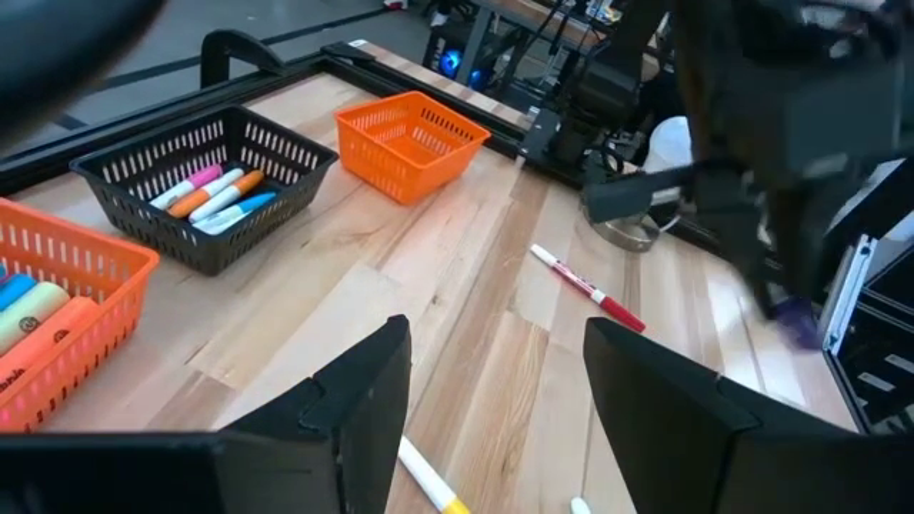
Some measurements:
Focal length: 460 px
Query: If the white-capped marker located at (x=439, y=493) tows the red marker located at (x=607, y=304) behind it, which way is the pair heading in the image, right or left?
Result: left
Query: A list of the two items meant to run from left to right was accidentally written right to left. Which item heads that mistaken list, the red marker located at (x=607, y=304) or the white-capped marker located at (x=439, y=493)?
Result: the red marker
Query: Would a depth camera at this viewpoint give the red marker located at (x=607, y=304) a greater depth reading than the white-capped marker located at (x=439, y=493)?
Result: yes
